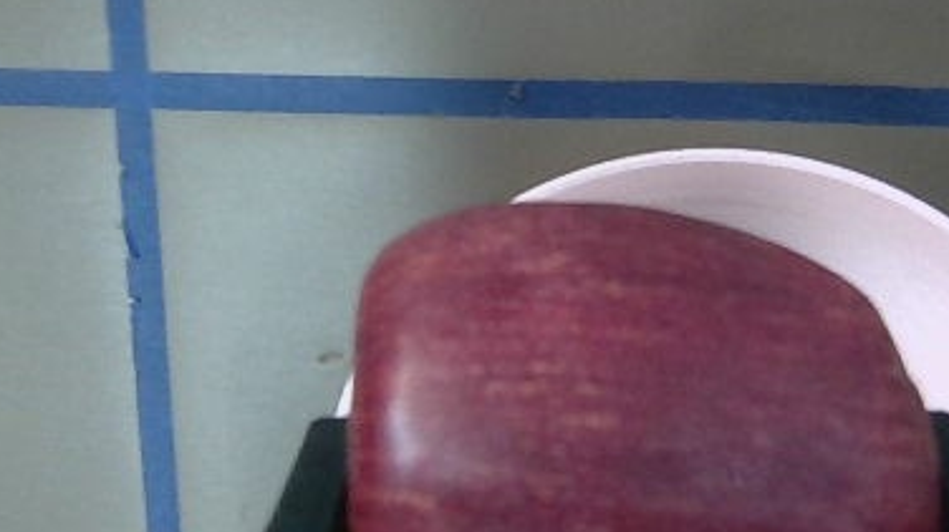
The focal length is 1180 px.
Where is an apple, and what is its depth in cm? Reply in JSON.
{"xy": [644, 467], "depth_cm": 11.8}
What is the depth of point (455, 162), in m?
0.31
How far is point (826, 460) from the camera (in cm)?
12.2
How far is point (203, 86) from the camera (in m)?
0.30
